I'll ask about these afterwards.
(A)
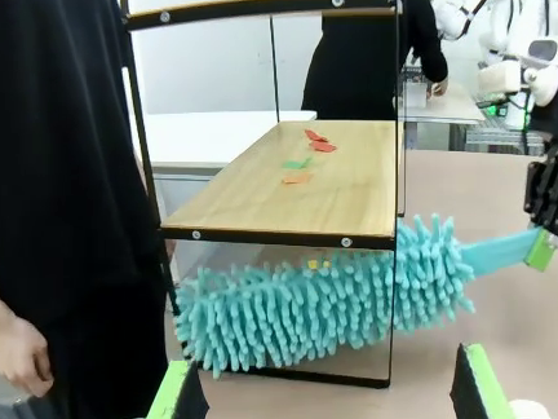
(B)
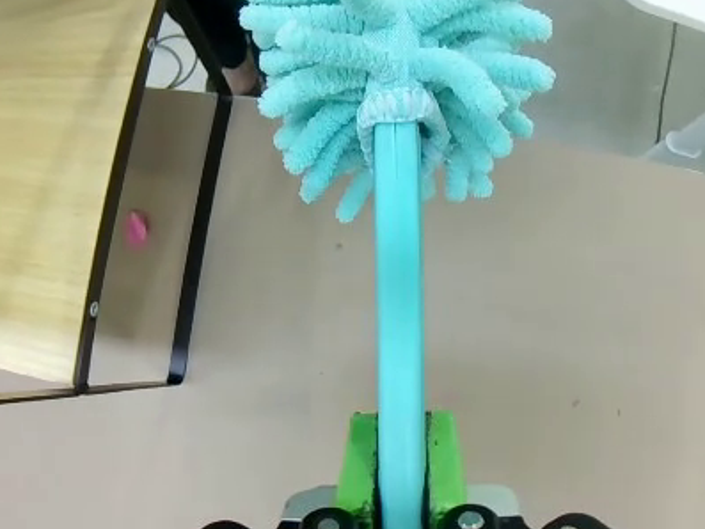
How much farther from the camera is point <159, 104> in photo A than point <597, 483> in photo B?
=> 171.0 cm
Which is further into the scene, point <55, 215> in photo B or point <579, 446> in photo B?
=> point <579, 446> in photo B
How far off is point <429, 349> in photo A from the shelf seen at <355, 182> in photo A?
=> 18.8 cm
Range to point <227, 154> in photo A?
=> 128.1 cm
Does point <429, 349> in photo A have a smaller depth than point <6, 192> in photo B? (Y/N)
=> N
